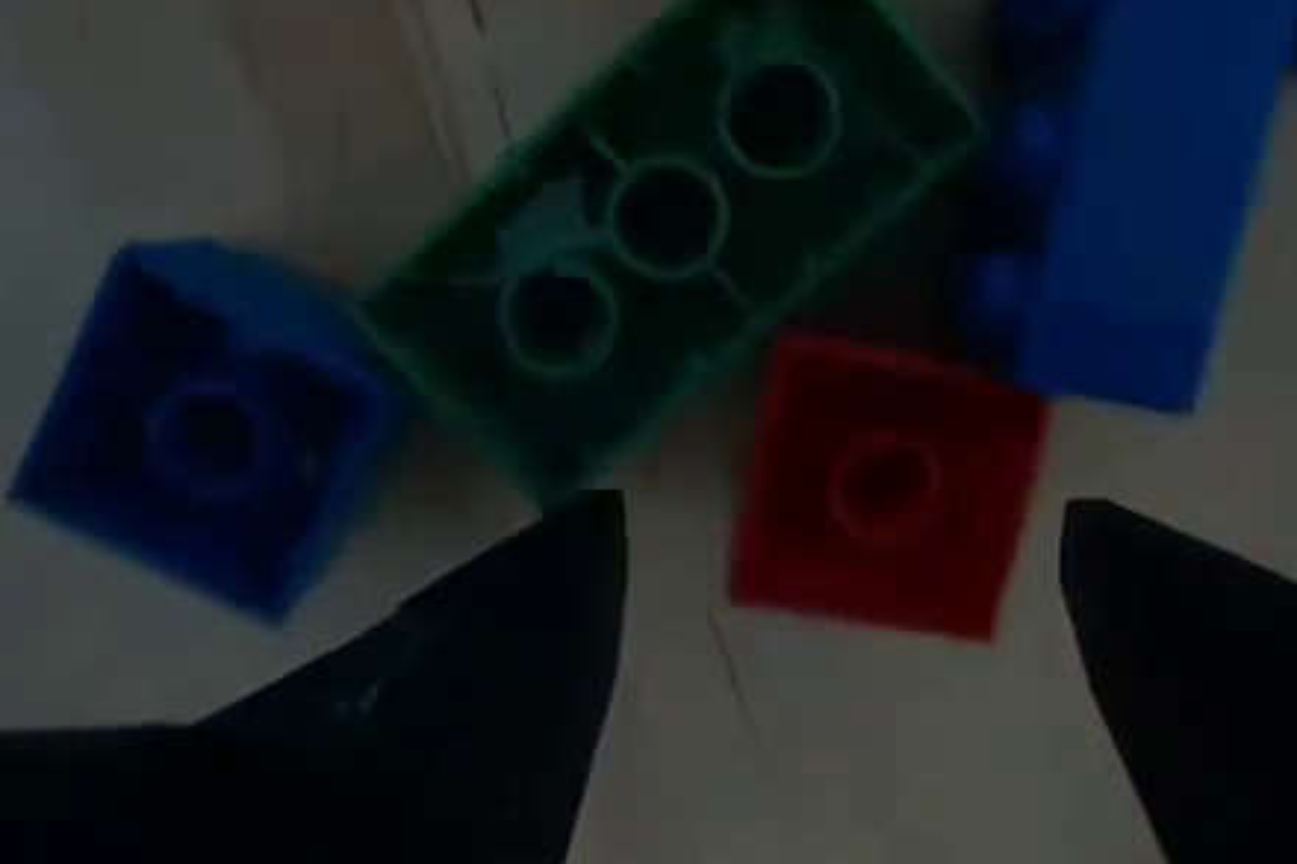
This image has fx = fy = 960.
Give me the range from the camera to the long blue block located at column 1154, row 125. Maybe 3.6 inches.
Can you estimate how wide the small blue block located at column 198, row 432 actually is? Something like 1.3 inches.
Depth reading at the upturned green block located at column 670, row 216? The depth is 4.1 inches.
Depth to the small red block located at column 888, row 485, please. Estimated at 4.3 inches.
